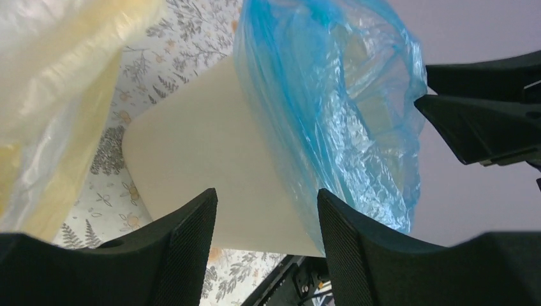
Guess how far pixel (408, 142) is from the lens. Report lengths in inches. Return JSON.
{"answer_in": 9.6}
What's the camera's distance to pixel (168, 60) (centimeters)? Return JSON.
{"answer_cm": 41.3}
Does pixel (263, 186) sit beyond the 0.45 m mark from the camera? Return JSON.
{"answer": false}
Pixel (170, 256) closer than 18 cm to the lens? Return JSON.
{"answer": true}
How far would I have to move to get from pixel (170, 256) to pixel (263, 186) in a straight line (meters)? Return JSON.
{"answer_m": 0.132}
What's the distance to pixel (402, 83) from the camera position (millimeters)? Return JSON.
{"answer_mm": 231}
